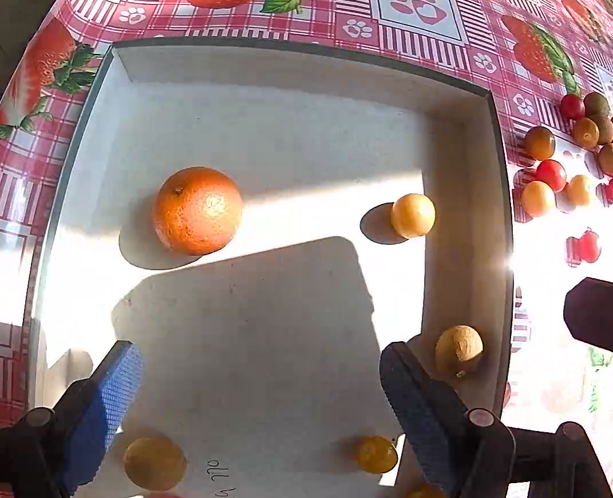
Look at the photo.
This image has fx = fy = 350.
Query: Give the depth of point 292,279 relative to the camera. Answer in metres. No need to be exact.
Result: Depth: 0.17 m.
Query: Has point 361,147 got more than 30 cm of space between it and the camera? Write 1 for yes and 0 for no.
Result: 0
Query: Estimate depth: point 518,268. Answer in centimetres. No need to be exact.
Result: 19 cm or so.
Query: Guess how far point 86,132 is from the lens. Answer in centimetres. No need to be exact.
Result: It's 14 cm away.
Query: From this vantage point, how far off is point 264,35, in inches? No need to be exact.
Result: About 8 in from the camera.
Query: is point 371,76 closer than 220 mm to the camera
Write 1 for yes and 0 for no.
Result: 1
